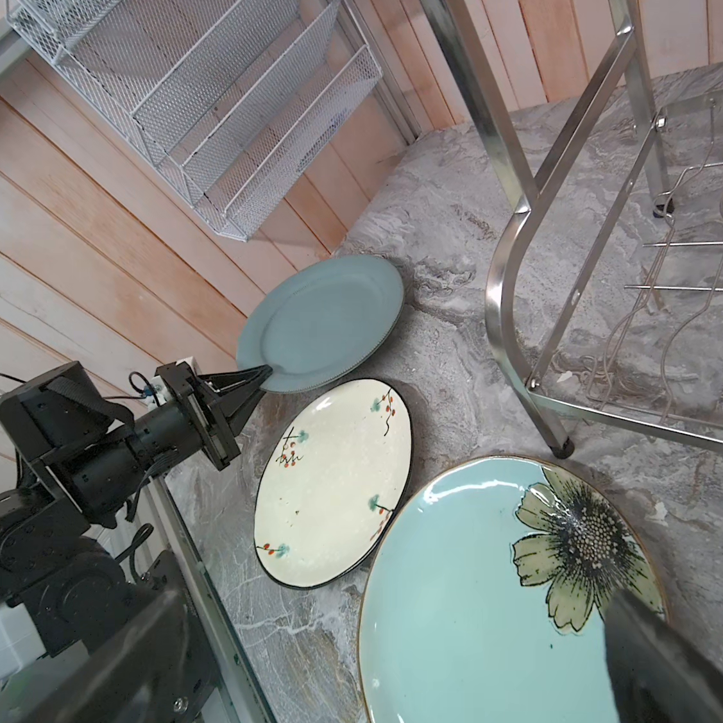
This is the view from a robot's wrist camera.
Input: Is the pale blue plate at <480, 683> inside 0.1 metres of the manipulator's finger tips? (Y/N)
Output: N
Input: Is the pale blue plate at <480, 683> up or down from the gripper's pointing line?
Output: down
